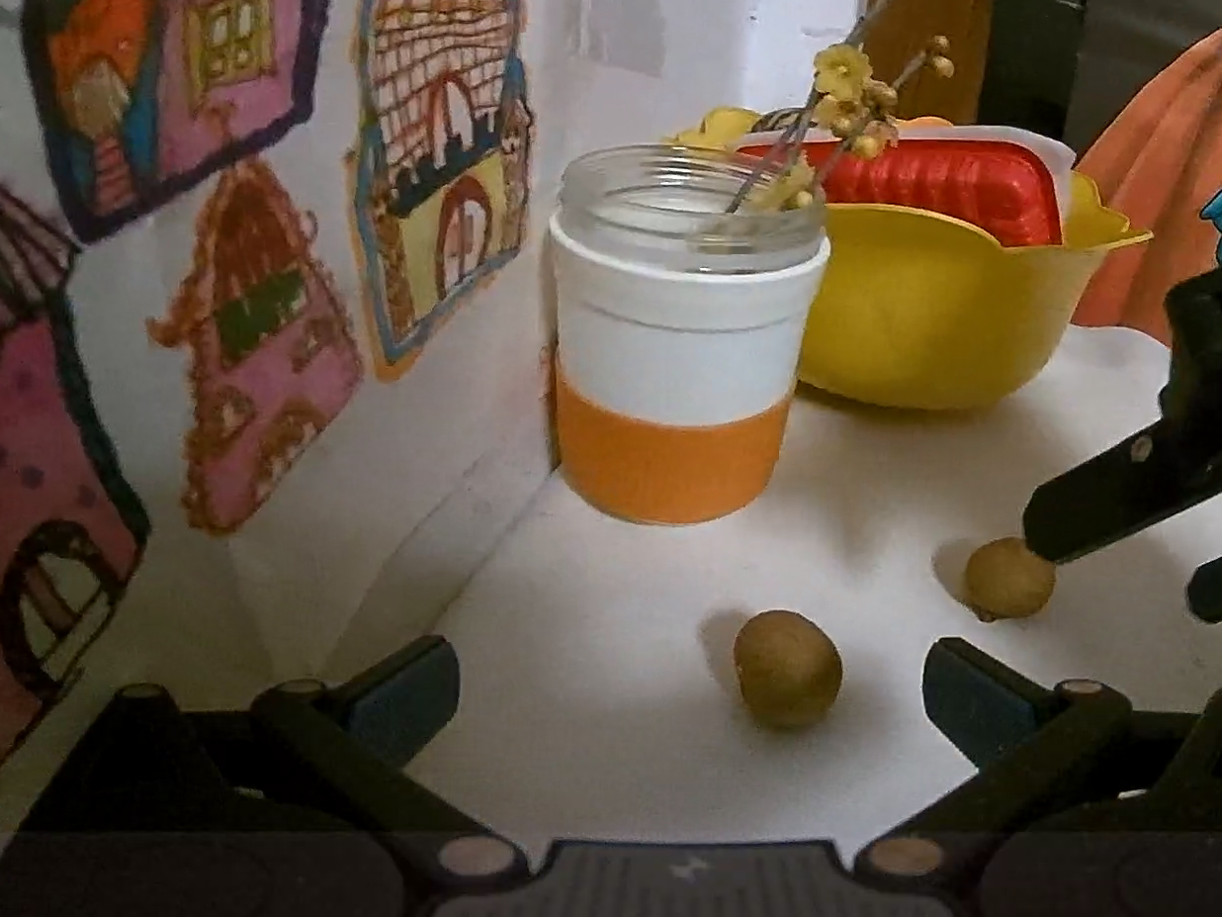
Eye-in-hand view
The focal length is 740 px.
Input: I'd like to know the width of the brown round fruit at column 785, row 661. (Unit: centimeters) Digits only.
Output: 2.6
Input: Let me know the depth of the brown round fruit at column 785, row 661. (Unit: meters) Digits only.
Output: 0.171
